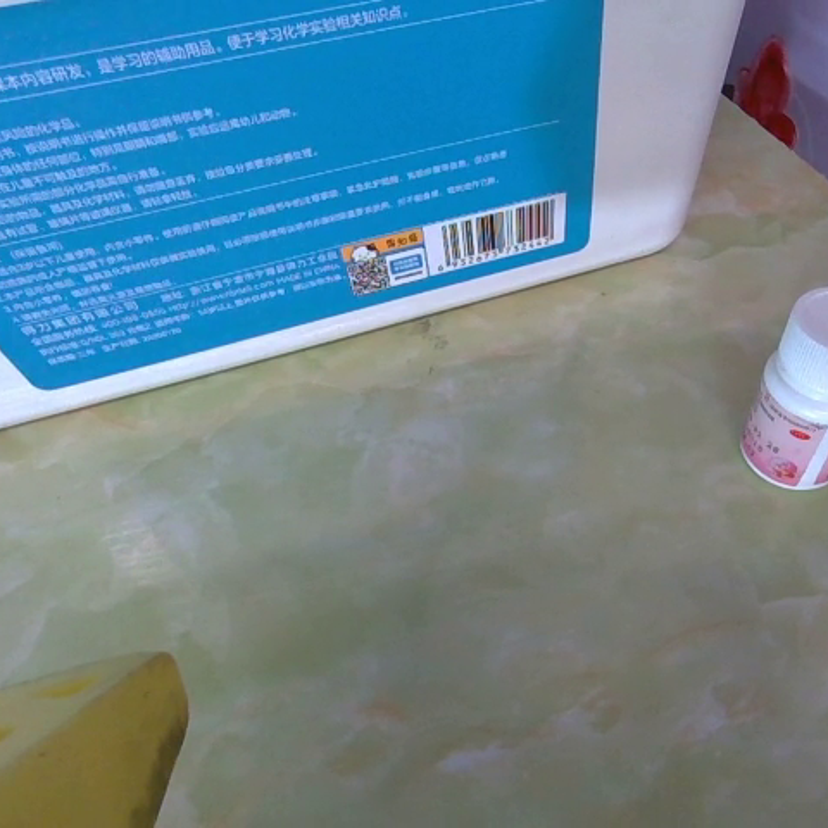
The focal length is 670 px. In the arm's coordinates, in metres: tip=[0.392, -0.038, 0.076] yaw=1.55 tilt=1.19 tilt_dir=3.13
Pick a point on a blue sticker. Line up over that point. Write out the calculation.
Blue sticker: pixel (181, 176)
Where the gripper would land: (533, 801)
Offset right in the image ~ -0.081 m
Offset up in the image ~ 0.124 m
Image right, in the arm's axes = (cos(yaw), sin(yaw)) = (cos(1.55), sin(1.55)) = (0.021, 1.000)
Image up, in the arm's axes = (-sin(yaw), cos(yaw)) = (-1.000, 0.021)
Move = offset right * image right + offset up * image up = -0.081 * (0.021, 1.000) + 0.124 * (-1.000, 0.021) = (-0.126, -0.078) m
Goal = tip + move = (0.392, -0.038) + (-0.126, -0.078) = (0.266, -0.116) m
Distance to move = sqrt((-0.126)**2 + (-0.078)**2) = 0.148 m
Already lined up (within 0.02 m)? 0.148 >= 0.02, so no
